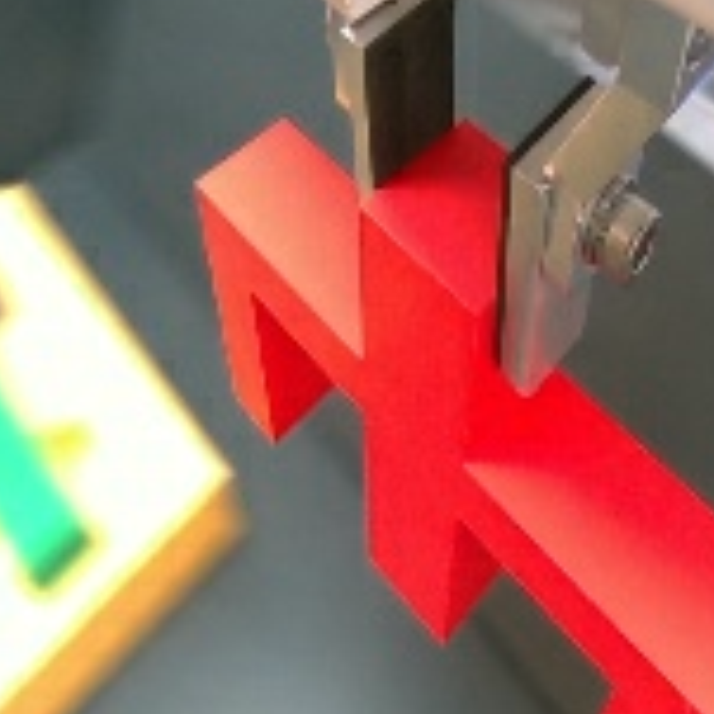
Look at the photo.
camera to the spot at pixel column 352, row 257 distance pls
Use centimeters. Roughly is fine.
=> 19 cm.
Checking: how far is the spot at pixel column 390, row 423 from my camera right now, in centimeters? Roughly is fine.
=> 17 cm.
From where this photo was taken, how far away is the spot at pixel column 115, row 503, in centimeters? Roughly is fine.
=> 39 cm.
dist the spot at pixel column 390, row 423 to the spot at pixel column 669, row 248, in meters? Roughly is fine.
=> 0.21 m.
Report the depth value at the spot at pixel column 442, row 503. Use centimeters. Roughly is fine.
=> 17 cm.
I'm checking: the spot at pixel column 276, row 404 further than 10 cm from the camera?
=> Yes.
